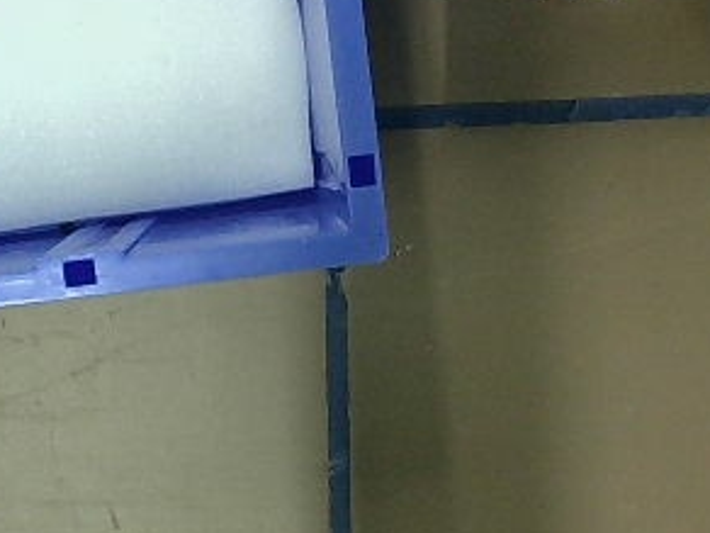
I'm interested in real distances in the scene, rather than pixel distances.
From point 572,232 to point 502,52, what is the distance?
8.5 cm

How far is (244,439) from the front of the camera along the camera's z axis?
20.35 inches

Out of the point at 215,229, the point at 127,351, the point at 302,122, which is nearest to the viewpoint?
the point at 215,229

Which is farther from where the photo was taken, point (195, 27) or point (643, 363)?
point (643, 363)

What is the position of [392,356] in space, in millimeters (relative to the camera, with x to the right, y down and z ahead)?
(17, 41, 517)

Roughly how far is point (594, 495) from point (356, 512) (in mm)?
110

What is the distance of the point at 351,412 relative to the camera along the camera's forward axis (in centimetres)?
51.9

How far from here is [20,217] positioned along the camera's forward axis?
0.455 metres

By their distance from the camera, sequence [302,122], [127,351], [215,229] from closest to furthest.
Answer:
1. [215,229]
2. [302,122]
3. [127,351]

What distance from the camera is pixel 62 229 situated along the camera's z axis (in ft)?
1.540

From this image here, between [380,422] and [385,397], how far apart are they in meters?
0.012

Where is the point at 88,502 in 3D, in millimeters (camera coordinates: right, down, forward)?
(-125, 111, 514)

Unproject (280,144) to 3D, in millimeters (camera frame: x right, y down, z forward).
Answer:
(-31, -50, 464)

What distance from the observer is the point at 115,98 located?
454 millimetres

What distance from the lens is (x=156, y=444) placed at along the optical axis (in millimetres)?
514

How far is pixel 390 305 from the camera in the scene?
1.688 ft

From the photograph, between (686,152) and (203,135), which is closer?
(203,135)

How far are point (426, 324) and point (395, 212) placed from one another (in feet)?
0.174

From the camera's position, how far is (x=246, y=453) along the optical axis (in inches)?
20.38

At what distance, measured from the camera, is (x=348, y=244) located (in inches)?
14.48

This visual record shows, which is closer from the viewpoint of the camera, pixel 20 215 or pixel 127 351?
pixel 20 215

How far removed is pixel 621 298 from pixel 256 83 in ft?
0.629

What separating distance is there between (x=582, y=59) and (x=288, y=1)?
0.135 meters
